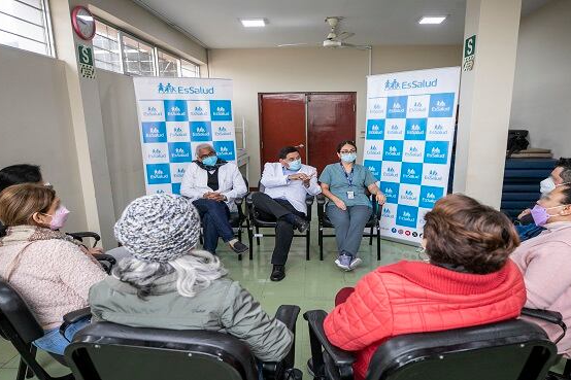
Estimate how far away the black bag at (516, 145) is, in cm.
421.1
